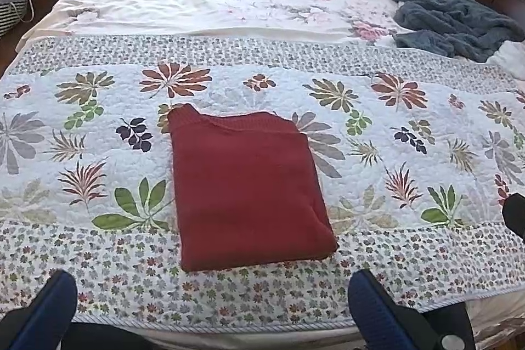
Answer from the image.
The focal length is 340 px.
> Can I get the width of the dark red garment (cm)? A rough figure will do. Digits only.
25
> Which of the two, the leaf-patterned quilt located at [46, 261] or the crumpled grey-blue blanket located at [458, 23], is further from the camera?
crumpled grey-blue blanket
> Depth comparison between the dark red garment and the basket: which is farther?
basket
